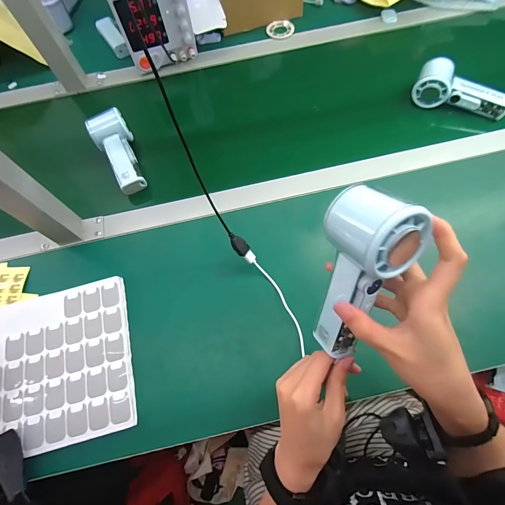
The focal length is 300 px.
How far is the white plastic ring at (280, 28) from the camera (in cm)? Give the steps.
Edge pixels: (265, 31), (295, 28)
Physical size ≈ 6.2 cm
Apparent size = √((295 − 265)² + (31 − 28)²) = 30 px
Distance = focal length × physical size / apparent size = 300 × 6.2 / 30 = 62.0 cm
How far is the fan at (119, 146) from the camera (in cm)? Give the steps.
Edge pixels: (99, 114), (142, 190)
Physical size ≈ 14.5 cm
Apparent size = √((142 − 99)² + (190 − 114)²) = 87 px
Distance = focal length × physical size / apparent size = 300 × 14.5 / 87 = 50.0 cm
